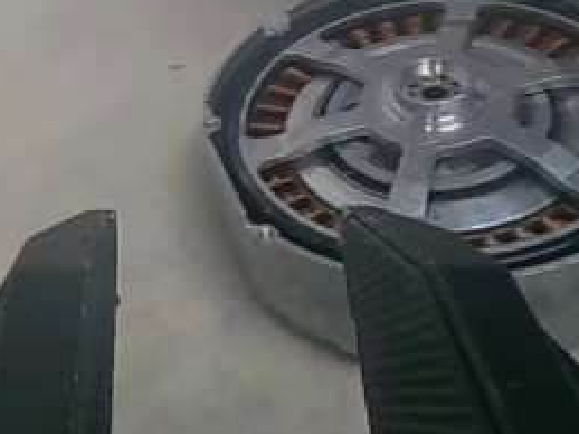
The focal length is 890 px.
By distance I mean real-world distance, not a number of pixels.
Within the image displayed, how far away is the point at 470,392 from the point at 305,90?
0.129 metres

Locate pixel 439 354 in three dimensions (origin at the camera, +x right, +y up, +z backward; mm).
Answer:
(12, -11, -77)

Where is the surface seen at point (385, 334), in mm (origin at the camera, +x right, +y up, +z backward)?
(9, -12, -92)

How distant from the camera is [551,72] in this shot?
0.615 feet

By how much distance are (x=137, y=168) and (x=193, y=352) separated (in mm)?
54

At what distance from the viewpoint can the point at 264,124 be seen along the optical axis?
189mm

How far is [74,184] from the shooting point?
0.211 m

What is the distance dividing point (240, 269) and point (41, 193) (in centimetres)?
5.6

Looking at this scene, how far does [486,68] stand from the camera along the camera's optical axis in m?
0.190

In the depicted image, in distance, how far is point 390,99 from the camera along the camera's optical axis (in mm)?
185

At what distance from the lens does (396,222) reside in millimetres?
100

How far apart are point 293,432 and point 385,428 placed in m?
0.072

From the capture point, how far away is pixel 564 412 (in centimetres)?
7.1

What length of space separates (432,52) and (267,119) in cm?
3.8

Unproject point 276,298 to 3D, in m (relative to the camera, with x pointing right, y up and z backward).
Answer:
(-0.003, -0.016, -0.179)

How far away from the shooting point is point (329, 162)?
181 mm

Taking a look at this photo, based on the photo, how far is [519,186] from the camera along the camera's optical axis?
171 millimetres
